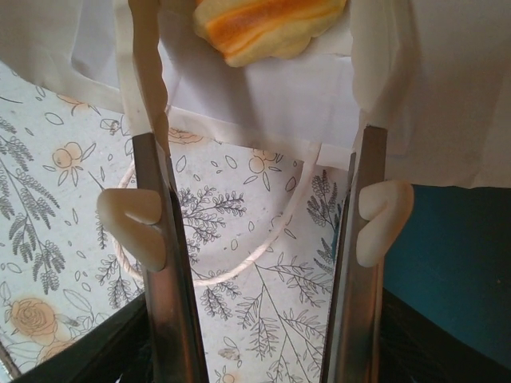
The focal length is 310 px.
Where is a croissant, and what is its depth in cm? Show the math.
Location: (249, 31)
Edges: (196, 33), (321, 33)
Apparent size = 321 − 196 = 125 px
Physical size ≈ 5.4 cm
Depth = focal length × physical size ÷ apparent size = 310 × 5.4 ÷ 125 = 13.4 cm
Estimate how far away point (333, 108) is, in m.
0.160
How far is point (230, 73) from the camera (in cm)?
15.4
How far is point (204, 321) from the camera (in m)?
0.198
